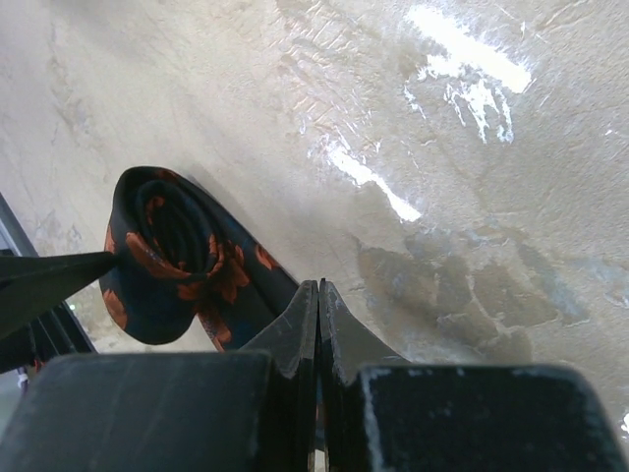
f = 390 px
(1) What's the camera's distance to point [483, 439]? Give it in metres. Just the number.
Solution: 0.030
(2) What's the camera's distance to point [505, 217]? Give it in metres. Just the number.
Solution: 0.143
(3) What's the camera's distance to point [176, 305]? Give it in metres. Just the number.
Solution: 0.202
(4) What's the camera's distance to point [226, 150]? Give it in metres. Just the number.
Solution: 0.220
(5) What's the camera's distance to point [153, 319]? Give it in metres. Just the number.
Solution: 0.205
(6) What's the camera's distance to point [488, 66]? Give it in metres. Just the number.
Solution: 0.139
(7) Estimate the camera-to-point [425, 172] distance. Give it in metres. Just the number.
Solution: 0.158
